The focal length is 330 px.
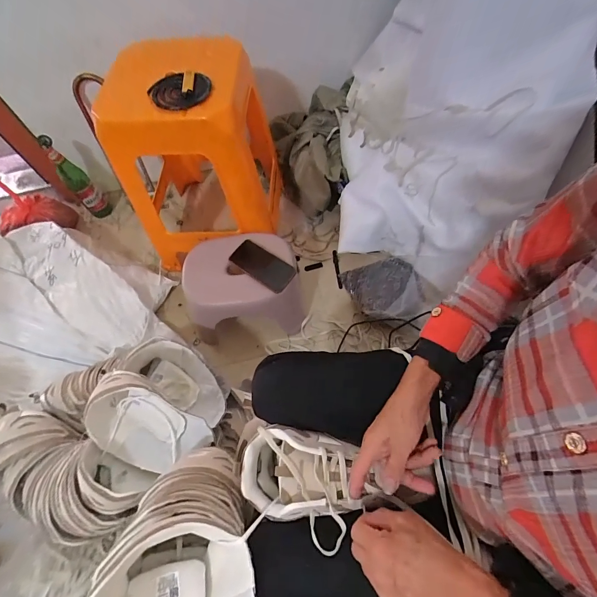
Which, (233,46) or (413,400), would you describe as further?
(233,46)

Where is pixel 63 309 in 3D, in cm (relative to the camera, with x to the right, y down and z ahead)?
(-64.0, 3.0, 89.7)

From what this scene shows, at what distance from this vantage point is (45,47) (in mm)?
809

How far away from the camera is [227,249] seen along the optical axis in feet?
2.71

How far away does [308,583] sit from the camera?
15.07 inches

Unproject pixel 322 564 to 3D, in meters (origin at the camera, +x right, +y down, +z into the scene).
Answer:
(0.028, 0.306, 0.379)

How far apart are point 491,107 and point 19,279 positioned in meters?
1.30

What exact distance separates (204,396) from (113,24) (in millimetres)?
880

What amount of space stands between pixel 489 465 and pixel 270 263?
580mm

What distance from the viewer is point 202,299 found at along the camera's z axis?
2.513 ft

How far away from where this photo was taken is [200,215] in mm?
1167

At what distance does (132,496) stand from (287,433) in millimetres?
312

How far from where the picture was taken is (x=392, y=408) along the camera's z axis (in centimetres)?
39.5

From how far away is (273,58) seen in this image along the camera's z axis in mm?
983

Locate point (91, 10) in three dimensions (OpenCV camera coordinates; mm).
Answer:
(-459, -637, 730)

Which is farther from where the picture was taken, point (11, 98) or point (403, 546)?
point (11, 98)

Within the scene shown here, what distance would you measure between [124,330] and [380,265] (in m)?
0.74

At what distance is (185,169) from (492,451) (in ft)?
3.96

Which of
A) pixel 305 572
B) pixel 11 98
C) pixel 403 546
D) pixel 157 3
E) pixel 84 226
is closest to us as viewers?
pixel 403 546

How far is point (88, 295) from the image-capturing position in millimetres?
906

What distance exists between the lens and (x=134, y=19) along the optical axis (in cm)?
80.1

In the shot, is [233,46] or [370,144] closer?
[233,46]

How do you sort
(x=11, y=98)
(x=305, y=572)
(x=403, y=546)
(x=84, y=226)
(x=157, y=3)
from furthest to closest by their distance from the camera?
(x=84, y=226) > (x=11, y=98) > (x=157, y=3) > (x=305, y=572) > (x=403, y=546)
